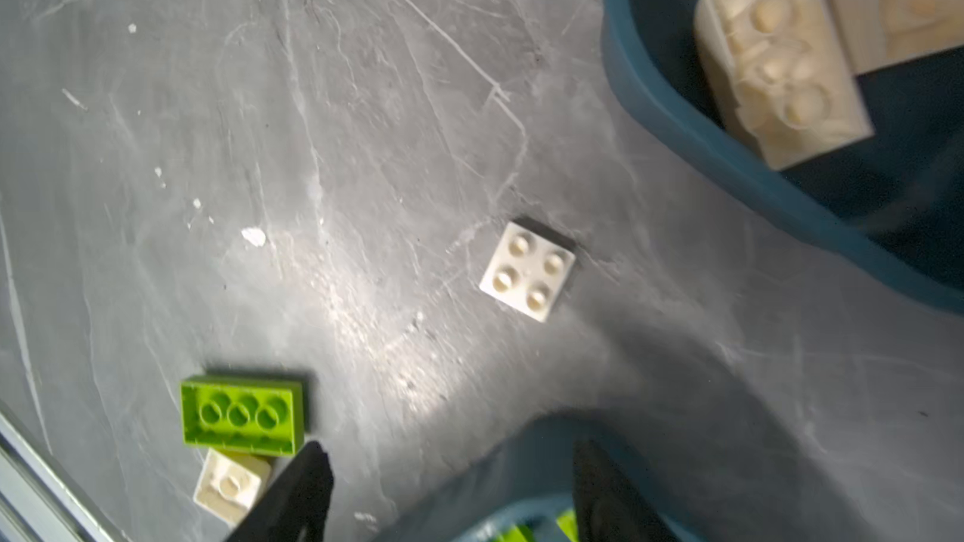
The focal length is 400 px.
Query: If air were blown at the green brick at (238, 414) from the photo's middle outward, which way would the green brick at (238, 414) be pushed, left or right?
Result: left
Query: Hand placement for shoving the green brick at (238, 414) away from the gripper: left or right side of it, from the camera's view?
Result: right
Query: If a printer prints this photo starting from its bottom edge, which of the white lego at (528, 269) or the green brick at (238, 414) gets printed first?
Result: the green brick
